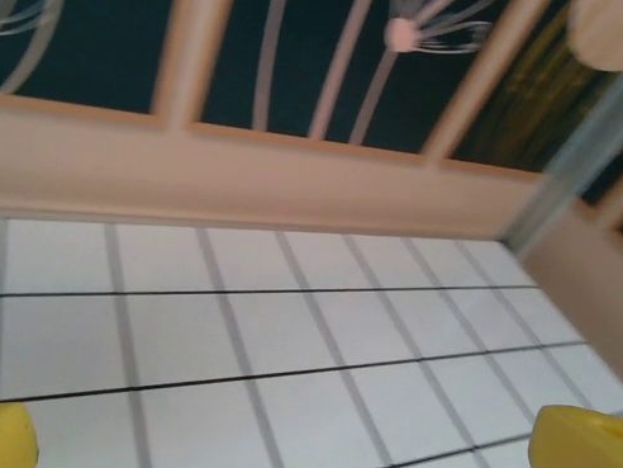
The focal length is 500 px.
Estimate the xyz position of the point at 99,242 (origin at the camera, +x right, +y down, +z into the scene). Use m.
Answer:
(-0.212, 0.009, 0.486)

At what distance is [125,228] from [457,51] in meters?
0.415

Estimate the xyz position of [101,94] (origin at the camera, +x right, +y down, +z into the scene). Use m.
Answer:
(-0.195, -0.130, 0.456)

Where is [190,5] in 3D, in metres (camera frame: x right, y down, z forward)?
(-0.106, -0.199, 0.435)

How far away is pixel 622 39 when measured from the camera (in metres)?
0.663

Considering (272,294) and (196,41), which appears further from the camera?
(272,294)

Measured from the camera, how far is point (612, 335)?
73.2 cm

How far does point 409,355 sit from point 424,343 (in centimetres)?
3.4

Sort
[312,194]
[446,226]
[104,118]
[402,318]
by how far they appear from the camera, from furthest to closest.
[446,226] > [312,194] > [402,318] > [104,118]

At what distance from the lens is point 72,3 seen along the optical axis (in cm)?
39.8

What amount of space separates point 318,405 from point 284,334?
0.080 m

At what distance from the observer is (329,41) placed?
509 millimetres

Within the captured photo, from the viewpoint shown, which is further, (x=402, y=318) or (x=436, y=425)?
(x=402, y=318)

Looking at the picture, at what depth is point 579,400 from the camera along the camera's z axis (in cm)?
59.1

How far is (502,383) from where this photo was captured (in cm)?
56.1

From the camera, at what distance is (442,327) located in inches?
23.43

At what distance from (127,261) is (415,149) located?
1.266 feet

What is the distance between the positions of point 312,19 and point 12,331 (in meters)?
0.385

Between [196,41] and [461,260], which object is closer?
[196,41]

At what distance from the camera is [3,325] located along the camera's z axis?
14.90 inches

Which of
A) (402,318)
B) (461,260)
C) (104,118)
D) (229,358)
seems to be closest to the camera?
(229,358)

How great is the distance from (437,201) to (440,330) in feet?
0.748

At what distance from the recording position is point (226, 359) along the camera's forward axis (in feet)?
1.445
